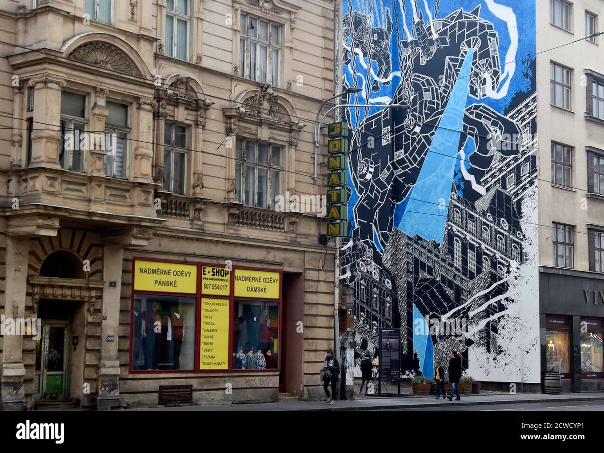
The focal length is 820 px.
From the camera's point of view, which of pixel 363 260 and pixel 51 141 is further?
pixel 363 260

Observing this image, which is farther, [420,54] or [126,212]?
[420,54]

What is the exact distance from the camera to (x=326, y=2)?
30939mm

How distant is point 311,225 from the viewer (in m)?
29.9

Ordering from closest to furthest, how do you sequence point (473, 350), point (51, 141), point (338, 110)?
point (51, 141), point (338, 110), point (473, 350)

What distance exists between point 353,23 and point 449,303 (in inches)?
700

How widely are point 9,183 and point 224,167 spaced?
7.61m

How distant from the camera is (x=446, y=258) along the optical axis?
44.3 metres

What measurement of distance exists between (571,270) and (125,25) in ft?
93.3

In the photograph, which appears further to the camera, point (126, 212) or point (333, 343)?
point (333, 343)

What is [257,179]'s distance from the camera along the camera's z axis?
28497 mm

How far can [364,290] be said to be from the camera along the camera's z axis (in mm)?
48008

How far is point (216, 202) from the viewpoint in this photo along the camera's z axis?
87.0ft

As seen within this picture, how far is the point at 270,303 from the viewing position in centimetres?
2854

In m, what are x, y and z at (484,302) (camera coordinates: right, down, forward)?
(9.48, 3.94, 42.49)

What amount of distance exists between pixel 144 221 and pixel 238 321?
19.9ft

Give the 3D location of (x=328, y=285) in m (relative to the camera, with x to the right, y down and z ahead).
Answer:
(0.98, 2.20, 30.36)

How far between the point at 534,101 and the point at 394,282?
12.6 meters

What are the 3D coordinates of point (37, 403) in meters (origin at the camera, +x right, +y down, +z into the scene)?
(-7.07, 4.71, 21.85)

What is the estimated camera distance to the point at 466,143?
44.1 meters

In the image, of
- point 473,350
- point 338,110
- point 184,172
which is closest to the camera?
point 184,172

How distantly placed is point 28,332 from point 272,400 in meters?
9.55

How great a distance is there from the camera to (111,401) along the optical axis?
22.7 meters
